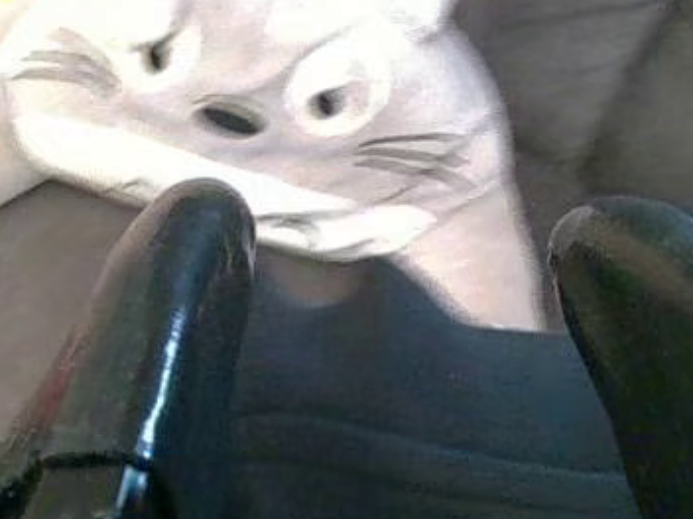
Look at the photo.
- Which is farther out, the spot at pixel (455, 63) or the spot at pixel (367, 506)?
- the spot at pixel (455, 63)
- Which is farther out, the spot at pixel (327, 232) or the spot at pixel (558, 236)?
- the spot at pixel (327, 232)
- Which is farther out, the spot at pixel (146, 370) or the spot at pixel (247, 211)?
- the spot at pixel (247, 211)
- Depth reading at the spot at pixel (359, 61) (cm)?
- 51.4 cm
